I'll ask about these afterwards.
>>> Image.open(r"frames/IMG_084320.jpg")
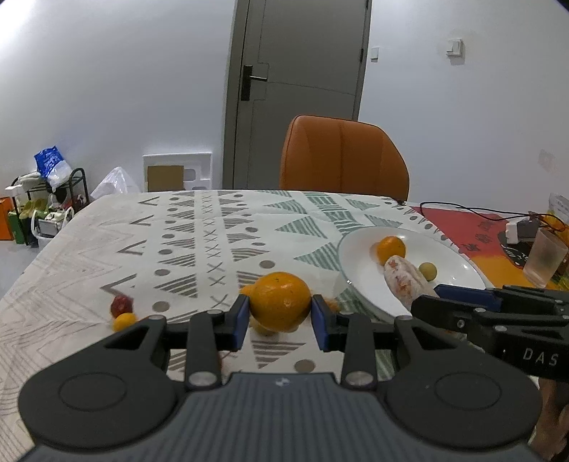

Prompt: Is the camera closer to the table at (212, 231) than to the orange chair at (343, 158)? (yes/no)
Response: Yes.

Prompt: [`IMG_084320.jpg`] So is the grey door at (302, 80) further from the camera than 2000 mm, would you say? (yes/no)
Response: No.

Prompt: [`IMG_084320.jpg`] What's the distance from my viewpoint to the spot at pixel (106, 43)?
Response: 1068 mm.

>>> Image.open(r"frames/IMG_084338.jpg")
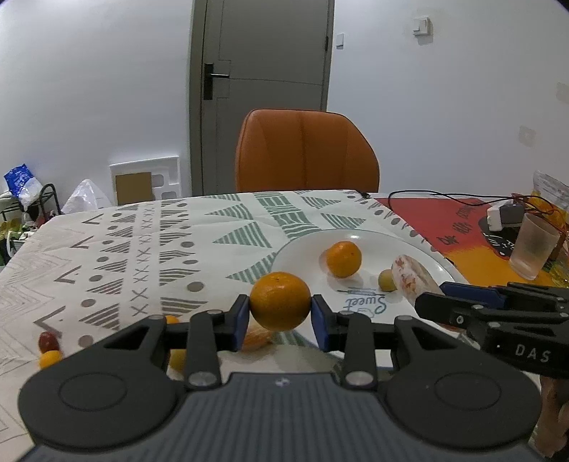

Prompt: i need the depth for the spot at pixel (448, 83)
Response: 744 mm.

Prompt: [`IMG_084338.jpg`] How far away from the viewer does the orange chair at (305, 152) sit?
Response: 798 mm.

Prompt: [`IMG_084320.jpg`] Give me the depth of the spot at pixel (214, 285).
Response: 279 mm.

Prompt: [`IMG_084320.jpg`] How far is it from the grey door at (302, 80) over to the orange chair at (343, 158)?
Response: 975 mm.

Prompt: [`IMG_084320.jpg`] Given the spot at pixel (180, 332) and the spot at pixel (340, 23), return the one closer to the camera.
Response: The spot at pixel (180, 332).

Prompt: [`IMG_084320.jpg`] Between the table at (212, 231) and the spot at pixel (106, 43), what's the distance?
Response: 1686 mm.

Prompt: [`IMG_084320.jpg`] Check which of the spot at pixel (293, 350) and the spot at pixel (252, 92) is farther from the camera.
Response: The spot at pixel (252, 92).

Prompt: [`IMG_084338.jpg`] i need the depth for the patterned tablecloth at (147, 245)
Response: 333 mm.

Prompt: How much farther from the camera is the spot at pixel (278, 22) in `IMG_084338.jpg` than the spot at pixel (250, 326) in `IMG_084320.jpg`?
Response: 1042 mm.

